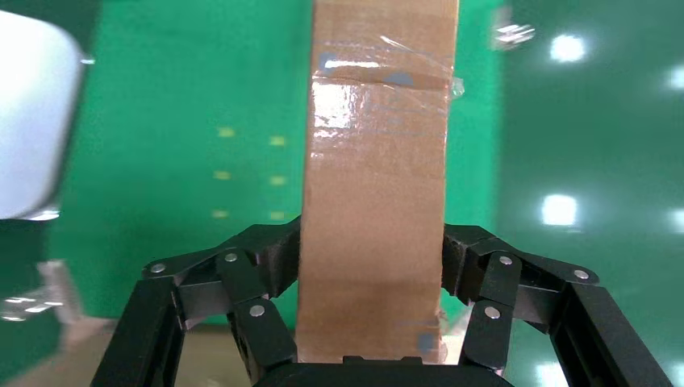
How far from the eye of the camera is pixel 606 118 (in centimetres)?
67.1

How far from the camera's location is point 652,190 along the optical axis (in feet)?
2.197

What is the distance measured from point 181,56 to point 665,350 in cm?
97.9

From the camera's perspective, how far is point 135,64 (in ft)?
1.671

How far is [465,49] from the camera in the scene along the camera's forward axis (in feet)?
2.082

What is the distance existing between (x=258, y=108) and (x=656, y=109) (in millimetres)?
765

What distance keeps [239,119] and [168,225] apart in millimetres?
185

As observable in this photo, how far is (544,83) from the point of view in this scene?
659 millimetres

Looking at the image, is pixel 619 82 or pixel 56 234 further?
pixel 619 82

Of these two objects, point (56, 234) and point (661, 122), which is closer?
point (56, 234)

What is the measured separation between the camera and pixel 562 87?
0.663 m

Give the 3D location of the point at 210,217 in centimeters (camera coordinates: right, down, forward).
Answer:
(-19.3, 2.9, 50.6)

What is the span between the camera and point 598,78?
26.56 inches

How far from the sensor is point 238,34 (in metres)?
0.549

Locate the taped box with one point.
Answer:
[374,186]

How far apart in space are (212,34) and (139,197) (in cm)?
27.2

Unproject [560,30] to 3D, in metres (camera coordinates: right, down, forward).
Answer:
(0.418, -0.323, 0.671)
